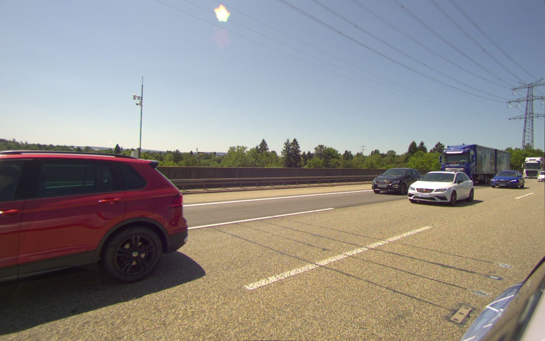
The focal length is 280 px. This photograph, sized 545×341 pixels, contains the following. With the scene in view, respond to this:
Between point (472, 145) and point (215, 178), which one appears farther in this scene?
point (472, 145)

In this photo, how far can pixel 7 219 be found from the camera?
285 centimetres

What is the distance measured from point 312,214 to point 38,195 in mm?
7238

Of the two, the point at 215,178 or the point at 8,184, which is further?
the point at 215,178

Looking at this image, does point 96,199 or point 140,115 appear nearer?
point 96,199

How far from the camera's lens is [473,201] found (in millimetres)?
13141

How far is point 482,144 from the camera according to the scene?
93.6 ft

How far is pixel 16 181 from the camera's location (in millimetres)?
3259

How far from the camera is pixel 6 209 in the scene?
286cm

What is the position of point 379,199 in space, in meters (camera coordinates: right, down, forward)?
(5.27, 1.48, 13.47)

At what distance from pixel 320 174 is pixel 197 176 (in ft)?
38.8

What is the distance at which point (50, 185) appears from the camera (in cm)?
315

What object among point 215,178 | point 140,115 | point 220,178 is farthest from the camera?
point 220,178

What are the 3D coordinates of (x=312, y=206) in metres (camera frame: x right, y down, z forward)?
(1.65, 1.44, 10.69)

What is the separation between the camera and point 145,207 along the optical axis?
3728 mm

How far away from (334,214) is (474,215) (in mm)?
4657

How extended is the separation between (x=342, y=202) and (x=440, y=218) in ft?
14.0

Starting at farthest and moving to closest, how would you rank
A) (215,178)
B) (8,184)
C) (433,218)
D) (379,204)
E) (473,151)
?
(473,151) → (215,178) → (379,204) → (433,218) → (8,184)

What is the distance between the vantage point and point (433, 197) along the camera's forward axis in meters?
11.9

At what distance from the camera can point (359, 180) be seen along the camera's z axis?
28867mm

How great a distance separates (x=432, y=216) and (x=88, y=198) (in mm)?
9146

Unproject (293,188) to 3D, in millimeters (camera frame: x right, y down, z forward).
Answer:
(1772, 1453, 20321)

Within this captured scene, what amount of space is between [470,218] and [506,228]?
144cm
